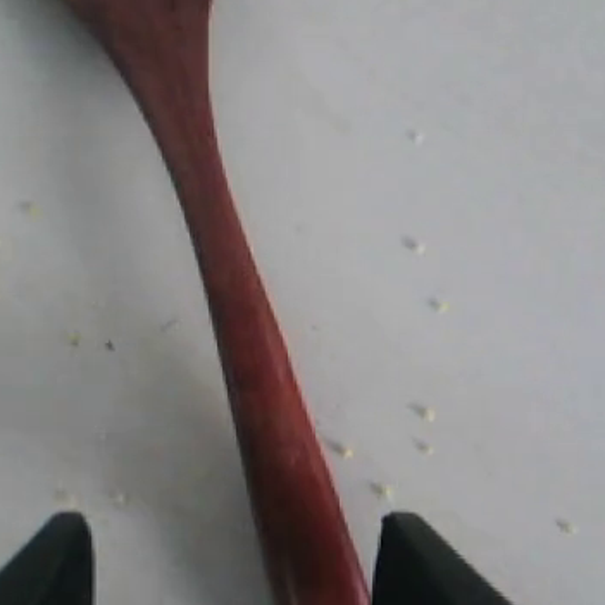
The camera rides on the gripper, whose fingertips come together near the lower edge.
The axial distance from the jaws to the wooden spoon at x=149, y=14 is 0.06 m.
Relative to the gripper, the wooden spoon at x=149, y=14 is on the left.
